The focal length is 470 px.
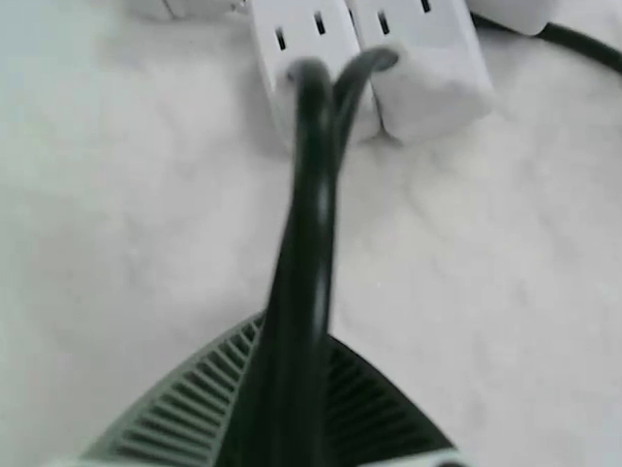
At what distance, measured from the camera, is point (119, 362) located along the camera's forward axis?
148 millimetres

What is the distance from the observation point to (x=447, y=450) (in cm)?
8.0

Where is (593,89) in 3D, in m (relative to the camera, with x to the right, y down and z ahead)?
(0.083, -0.042, 0.139)

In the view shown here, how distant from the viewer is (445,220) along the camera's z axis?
0.138 meters

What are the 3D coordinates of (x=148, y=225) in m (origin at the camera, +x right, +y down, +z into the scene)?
(-0.055, -0.003, 0.156)

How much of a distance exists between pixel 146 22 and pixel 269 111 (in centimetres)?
6.2

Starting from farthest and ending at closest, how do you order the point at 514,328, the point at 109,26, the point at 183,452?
the point at 109,26 → the point at 514,328 → the point at 183,452

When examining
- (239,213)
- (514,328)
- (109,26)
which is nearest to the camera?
(514,328)

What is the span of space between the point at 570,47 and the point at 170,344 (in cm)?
15.2

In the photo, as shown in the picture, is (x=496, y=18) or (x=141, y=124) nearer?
(x=496, y=18)

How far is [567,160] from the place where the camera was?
5.35 inches

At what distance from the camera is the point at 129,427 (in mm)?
84

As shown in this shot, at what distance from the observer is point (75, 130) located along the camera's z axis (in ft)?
0.555

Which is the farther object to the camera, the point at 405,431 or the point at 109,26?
the point at 109,26

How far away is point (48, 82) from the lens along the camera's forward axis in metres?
0.176

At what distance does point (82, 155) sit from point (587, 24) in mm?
171

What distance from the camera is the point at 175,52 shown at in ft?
0.551

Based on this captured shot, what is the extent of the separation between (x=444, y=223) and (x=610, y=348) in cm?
5.4

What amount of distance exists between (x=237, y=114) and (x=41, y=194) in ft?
0.250

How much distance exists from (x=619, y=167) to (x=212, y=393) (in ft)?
0.408

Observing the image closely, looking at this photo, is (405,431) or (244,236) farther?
(244,236)

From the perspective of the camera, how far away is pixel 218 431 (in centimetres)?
8.7

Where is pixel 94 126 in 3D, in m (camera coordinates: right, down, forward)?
(-0.078, -0.038, 0.168)
